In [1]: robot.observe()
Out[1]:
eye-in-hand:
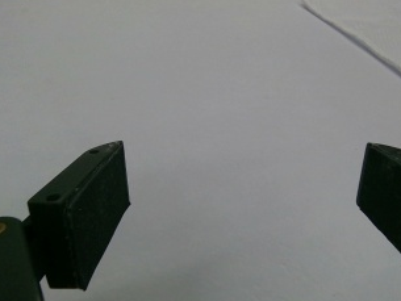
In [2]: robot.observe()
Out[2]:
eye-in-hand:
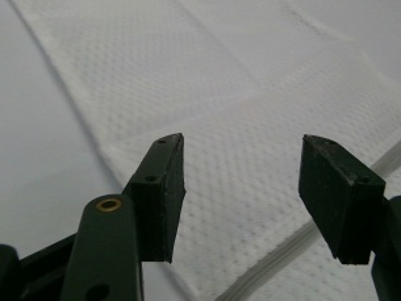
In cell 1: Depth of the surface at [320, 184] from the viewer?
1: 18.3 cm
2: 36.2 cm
1
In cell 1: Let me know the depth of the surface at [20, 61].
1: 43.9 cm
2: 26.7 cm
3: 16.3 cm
2
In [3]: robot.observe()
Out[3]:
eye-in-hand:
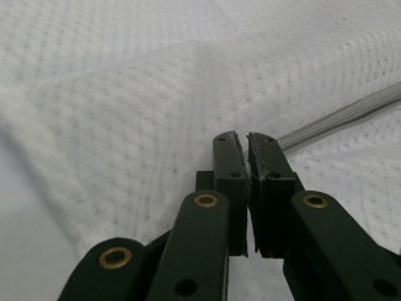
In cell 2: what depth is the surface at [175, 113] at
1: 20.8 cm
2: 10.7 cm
1
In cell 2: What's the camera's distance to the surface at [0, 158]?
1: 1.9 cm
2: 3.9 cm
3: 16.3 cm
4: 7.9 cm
3
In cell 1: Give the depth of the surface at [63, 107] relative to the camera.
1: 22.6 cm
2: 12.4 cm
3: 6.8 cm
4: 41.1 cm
1
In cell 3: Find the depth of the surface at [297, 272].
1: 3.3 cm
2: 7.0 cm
2
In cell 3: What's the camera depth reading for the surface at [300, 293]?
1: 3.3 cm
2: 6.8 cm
2
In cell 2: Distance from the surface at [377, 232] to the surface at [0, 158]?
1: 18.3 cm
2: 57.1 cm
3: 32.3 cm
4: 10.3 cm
1
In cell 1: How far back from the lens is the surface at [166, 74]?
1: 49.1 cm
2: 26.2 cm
2
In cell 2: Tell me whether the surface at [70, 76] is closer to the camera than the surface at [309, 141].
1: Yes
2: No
2
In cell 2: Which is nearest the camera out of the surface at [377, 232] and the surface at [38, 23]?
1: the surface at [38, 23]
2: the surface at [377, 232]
2
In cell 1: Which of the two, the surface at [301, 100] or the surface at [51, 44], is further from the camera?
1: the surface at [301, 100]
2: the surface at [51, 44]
2
